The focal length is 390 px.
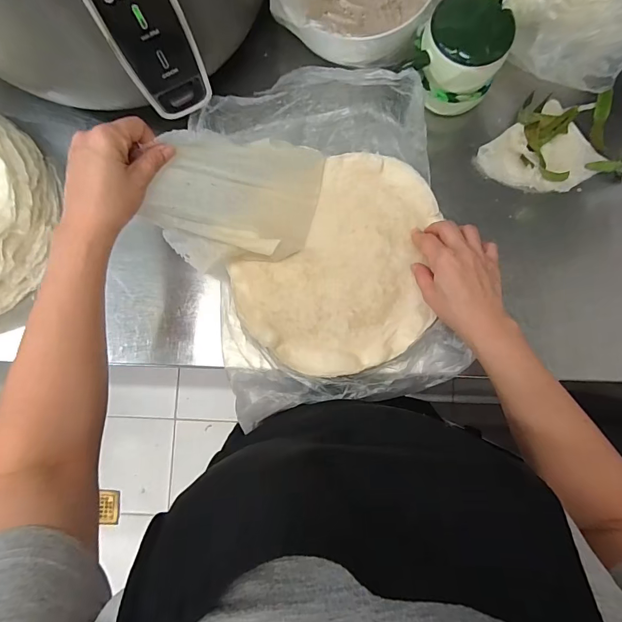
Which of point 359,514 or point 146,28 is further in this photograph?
point 146,28

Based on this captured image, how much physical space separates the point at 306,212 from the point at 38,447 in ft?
1.109

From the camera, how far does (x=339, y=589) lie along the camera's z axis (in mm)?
177

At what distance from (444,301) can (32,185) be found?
0.475m

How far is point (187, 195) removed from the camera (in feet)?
1.352

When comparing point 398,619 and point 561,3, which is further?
point 561,3

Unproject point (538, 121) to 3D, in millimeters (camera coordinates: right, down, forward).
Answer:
(272, -225, 461)

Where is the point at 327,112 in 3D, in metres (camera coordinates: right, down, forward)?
(0.022, -0.238, 0.478)

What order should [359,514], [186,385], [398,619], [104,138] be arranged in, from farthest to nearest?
[186,385] > [104,138] > [359,514] > [398,619]

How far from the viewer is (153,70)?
388 mm

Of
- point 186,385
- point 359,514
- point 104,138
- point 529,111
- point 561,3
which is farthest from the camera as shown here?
point 186,385

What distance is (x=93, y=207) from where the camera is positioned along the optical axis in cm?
34.0

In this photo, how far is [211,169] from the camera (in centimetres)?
41.8

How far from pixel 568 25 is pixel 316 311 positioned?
0.410m

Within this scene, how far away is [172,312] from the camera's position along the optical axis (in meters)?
0.475

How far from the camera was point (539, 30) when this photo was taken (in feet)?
1.440

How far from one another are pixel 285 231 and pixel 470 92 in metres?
0.263

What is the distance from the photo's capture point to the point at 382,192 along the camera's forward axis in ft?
1.548

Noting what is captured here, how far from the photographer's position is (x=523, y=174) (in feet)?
1.544

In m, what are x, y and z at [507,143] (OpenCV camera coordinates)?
(0.240, -0.203, 0.471)

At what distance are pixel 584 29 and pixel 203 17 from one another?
40.1 centimetres

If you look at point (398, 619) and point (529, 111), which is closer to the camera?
point (398, 619)

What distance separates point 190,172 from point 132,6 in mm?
132
